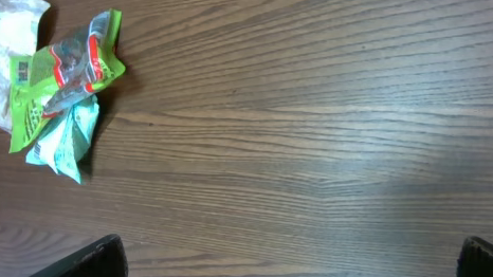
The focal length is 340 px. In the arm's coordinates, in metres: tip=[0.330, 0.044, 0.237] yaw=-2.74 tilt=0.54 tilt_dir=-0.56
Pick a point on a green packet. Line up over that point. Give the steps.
Green packet: at (71, 70)
Spot straight below the gripper: (374, 167)
Offset right in the picture ≈ -0.352 m
Offset up in the picture ≈ 0.105 m
Picture right, in the arm's axes = (cos(yaw), sin(yaw)) = (cos(-2.74), sin(-2.74)) = (-0.920, -0.391)
Picture up, in the arm's axes = (-sin(yaw), cos(yaw)) = (0.391, -0.920)
Move = offset right × picture right + offset up × picture up = -0.352 × (-0.920, -0.391) + 0.105 × (0.391, -0.920) = (0.365, 0.041) m
Target = tip + move = (0.330, 0.044) + (0.365, 0.041) = (0.695, 0.085) m
Distance to move = √(0.365² + 0.041²) = 0.367 m
Lined up before the move (within 0.02 m)? 0.367 ≥ 0.02, so no
